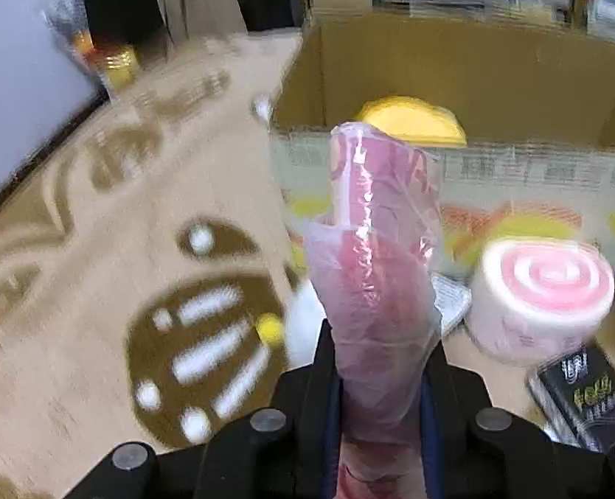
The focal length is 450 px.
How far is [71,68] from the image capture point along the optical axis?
3.526 ft

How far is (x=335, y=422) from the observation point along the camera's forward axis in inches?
3.32

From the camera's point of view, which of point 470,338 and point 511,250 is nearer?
point 511,250

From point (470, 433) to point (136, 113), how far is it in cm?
49.4

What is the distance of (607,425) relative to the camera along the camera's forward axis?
0.187 m

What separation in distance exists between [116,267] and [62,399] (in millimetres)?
104

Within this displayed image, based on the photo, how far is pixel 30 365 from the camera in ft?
0.903

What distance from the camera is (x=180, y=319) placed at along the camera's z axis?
11.13 inches

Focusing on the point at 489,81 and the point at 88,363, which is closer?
the point at 88,363

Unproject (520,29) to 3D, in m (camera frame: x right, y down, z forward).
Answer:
(0.145, -0.154, 0.265)

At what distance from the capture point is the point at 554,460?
61 mm

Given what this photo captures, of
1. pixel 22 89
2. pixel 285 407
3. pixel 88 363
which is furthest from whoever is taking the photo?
pixel 22 89

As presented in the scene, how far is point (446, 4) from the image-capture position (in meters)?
0.934

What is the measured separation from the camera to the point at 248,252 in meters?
0.305

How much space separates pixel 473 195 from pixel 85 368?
261 mm

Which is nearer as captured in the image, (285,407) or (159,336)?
(285,407)

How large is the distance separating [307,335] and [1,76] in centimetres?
112.7

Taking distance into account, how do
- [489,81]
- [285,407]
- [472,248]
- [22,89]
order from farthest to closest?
[22,89] > [489,81] > [472,248] > [285,407]

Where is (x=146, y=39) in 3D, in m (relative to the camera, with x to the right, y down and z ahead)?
(-0.417, -0.503, 0.993)

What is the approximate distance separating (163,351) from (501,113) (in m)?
0.300

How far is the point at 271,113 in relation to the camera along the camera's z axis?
0.209 meters

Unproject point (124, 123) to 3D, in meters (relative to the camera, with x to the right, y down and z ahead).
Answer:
(-0.206, -0.134, 0.464)

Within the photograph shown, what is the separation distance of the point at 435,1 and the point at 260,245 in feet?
3.019
